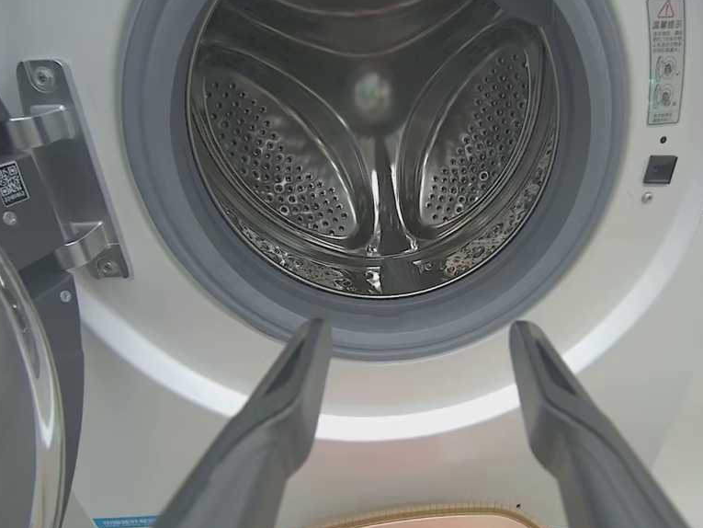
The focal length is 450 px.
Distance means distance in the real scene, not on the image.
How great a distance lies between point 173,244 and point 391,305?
17.3 cm

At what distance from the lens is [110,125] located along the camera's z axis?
0.290 meters

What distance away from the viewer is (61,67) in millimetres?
273

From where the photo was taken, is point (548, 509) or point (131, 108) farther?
point (548, 509)

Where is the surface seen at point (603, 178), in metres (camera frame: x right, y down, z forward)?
(0.180, -0.062, 0.300)

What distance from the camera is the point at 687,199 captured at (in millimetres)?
286

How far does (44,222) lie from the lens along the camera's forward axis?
27.5 centimetres

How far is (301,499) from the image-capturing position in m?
0.419

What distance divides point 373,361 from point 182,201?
0.176 m

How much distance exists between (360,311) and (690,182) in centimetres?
26.3

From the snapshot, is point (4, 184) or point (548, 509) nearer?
point (4, 184)

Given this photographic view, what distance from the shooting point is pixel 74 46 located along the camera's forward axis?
0.885 ft

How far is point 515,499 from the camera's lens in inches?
16.70

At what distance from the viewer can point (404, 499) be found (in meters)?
0.418

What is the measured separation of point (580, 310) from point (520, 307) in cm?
4.8

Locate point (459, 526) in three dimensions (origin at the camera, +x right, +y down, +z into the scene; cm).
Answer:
(9.9, 24.6, 39.6)

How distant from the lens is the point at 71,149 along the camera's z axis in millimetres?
292

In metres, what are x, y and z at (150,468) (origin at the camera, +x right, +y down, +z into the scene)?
(-0.171, 0.176, 0.406)

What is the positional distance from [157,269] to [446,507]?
314 millimetres

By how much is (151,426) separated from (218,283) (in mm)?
141

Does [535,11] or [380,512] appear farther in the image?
[380,512]
